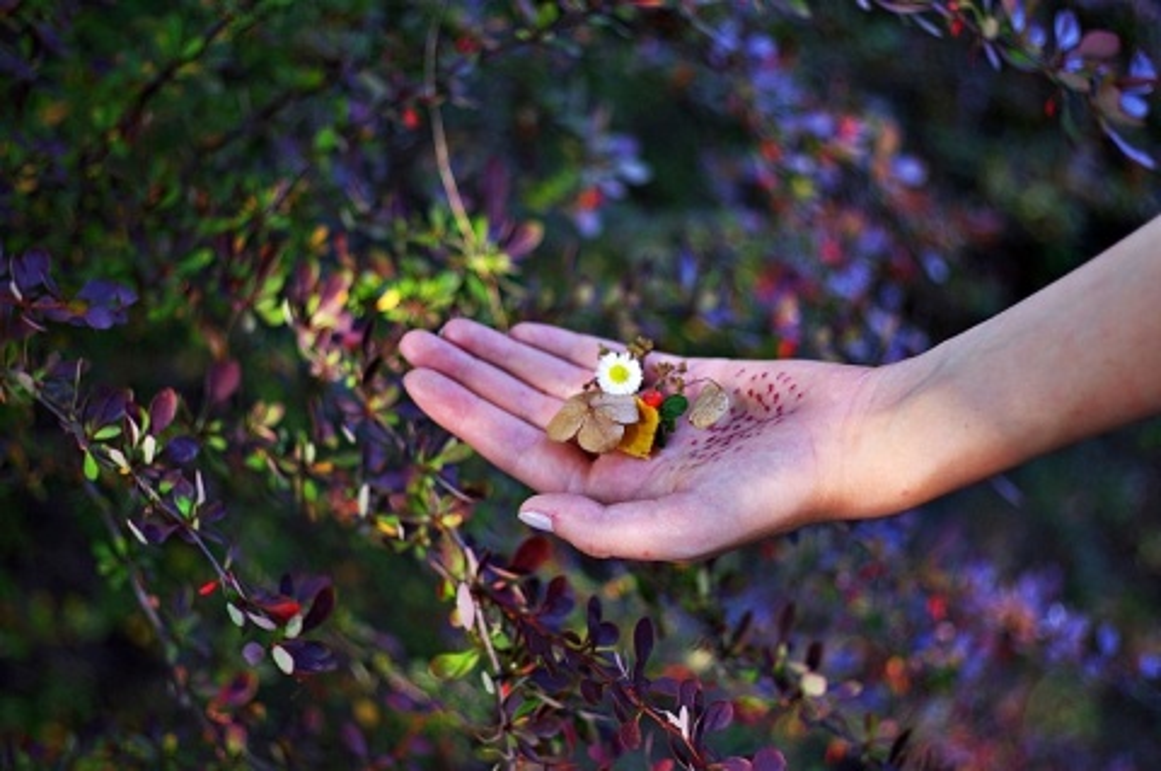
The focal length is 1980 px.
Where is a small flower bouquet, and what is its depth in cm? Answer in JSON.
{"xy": [634, 404], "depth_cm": 74.6}
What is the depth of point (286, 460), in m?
0.710
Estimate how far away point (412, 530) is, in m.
0.695
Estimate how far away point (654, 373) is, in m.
0.785
